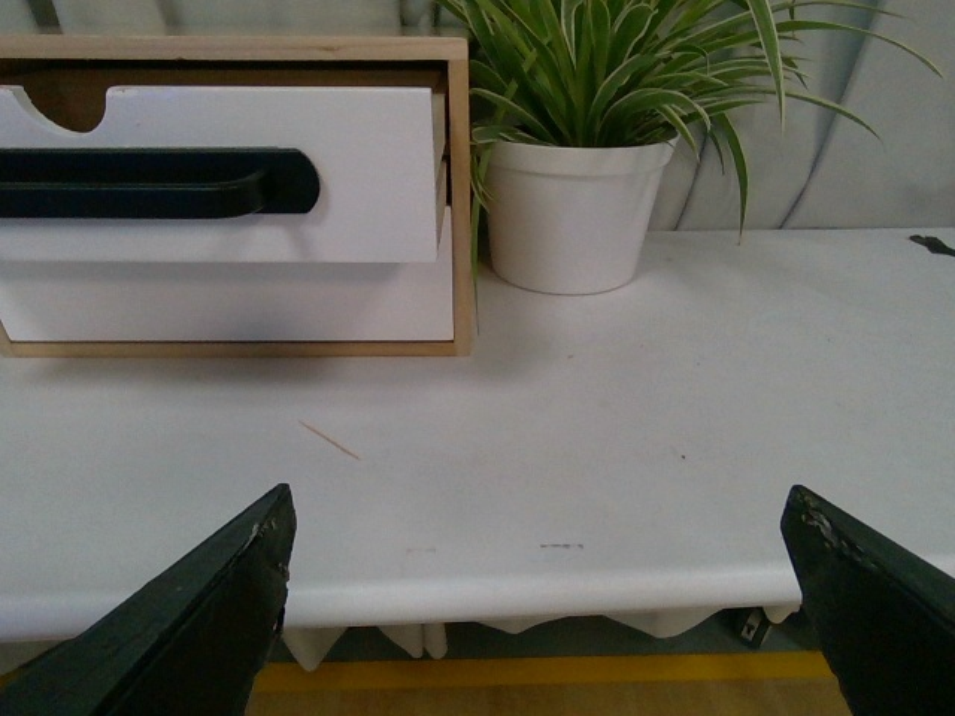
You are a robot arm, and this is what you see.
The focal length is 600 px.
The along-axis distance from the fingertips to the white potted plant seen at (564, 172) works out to 41.2 cm.
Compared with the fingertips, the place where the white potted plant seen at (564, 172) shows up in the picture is higher.
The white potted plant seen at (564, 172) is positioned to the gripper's right.
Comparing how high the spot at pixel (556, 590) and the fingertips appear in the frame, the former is lower.
